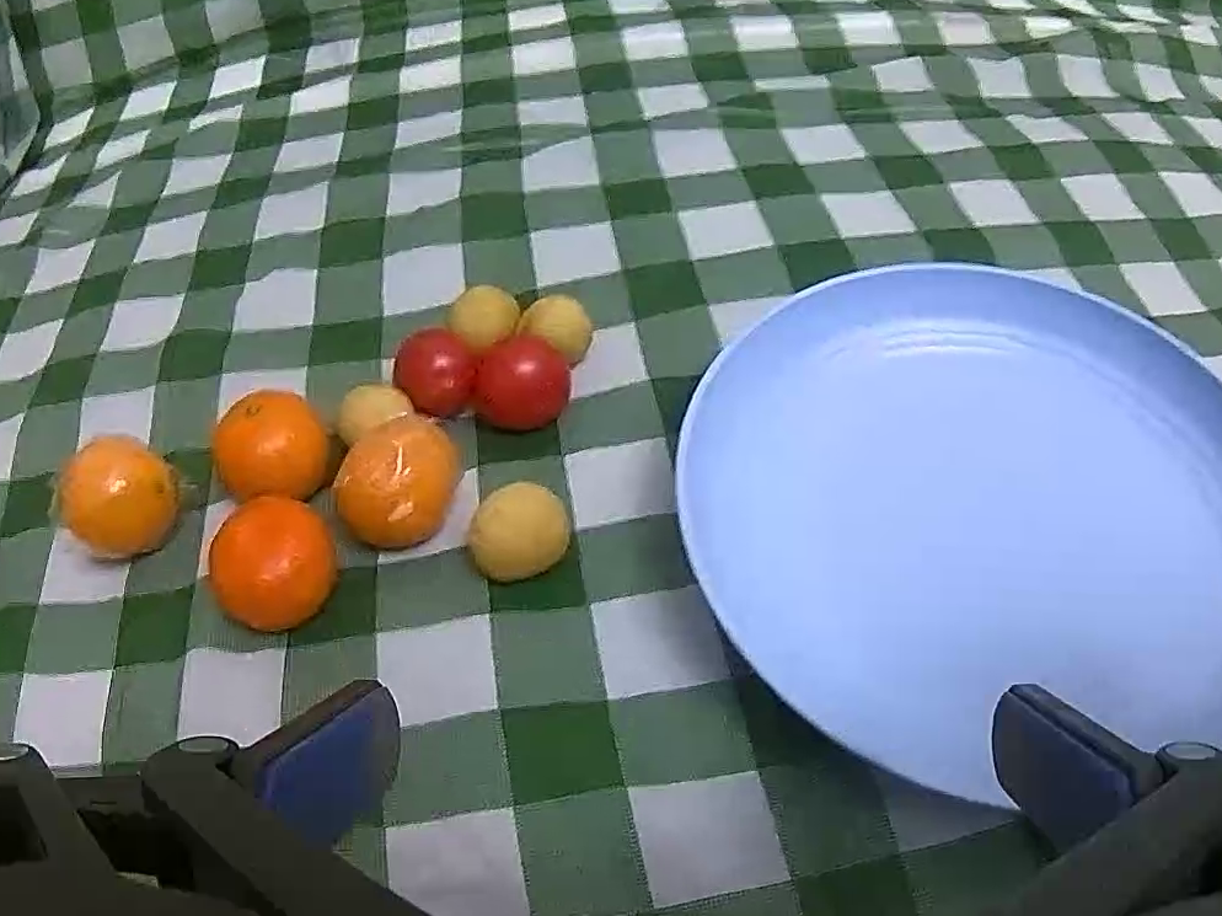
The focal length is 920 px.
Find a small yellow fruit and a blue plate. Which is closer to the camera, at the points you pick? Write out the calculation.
Small yellow fruit: at (518, 534), depth ~ 25.3 cm
Blue plate: at (948, 485), depth ~ 28.5 cm
Compare the depths: 25.3 < 28.5
Answer: small yellow fruit
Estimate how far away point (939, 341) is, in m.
0.321
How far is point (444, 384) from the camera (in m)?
0.298
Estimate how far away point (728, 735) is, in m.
0.231
